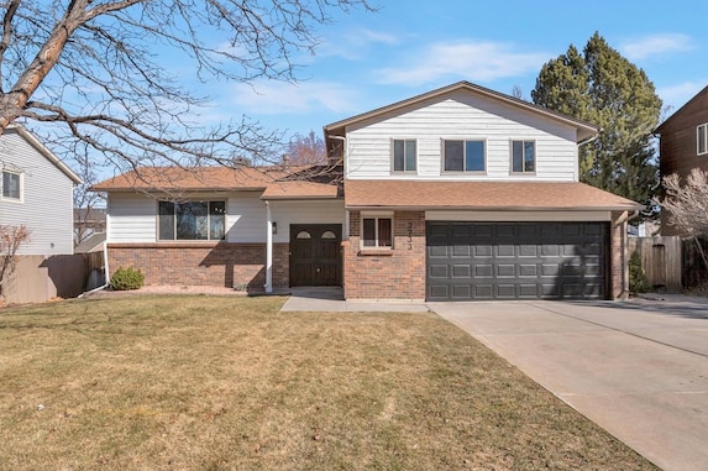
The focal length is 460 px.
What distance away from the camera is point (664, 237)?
49.7 feet

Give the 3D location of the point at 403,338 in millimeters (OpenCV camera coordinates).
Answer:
(843, 1762, 7869)

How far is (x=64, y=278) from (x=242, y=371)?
13038 mm

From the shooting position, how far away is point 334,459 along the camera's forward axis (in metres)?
3.55

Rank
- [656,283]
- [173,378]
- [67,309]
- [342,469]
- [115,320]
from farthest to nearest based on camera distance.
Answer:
[656,283] → [67,309] → [115,320] → [173,378] → [342,469]

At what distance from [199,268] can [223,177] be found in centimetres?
332

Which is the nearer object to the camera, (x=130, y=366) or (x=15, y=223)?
(x=130, y=366)

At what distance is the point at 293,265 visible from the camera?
50.7ft

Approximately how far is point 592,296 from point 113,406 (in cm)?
1261

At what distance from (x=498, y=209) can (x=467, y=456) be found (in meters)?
9.52

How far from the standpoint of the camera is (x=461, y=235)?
12804 millimetres

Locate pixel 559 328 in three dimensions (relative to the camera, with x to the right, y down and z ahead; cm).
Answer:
(389, 176, 879)

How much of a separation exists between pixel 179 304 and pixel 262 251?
14.4ft

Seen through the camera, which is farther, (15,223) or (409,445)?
(15,223)

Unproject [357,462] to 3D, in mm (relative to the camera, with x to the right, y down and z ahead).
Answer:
(26, 1748, 3497)

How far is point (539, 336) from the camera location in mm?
8043

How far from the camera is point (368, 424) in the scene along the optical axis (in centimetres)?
421

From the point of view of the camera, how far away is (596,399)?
492 cm

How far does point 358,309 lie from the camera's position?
433 inches

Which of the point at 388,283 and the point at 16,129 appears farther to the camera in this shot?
the point at 16,129

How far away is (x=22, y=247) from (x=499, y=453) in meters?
19.2

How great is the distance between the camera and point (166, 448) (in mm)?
3706

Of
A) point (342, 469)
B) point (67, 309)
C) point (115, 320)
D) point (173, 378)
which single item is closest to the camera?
point (342, 469)
